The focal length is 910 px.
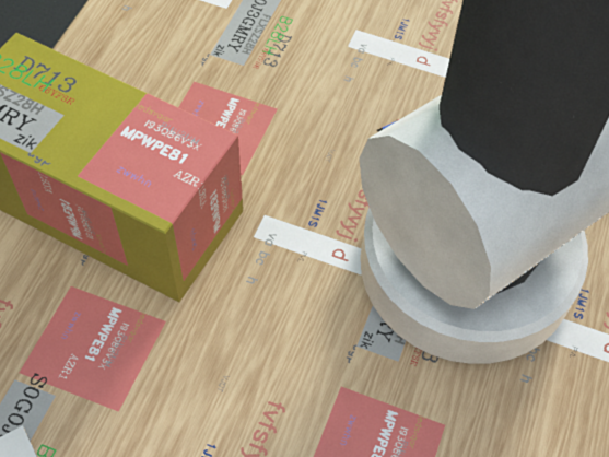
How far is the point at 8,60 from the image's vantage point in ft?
1.578

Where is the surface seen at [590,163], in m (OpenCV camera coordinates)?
(0.124, -0.028, 0.393)

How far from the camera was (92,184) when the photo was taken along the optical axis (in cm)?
44.2

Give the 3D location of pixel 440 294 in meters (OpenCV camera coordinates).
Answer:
(0.065, 0.032, 0.434)

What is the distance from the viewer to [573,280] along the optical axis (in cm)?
46.4

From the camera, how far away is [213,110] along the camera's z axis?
559 millimetres

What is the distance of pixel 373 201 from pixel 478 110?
0.332ft

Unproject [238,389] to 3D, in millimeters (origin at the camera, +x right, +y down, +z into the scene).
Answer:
(-33, 82, 467)

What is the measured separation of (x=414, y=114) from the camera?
41.1 cm

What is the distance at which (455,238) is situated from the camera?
0.391 metres

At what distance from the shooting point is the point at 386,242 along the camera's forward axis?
47.3 centimetres

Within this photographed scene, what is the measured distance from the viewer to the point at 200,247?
483 mm

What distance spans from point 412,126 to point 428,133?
10mm

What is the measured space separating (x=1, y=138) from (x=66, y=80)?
4.6 cm

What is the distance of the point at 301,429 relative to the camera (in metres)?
0.456

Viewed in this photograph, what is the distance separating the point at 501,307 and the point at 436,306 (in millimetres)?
33

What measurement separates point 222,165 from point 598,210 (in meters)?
0.183
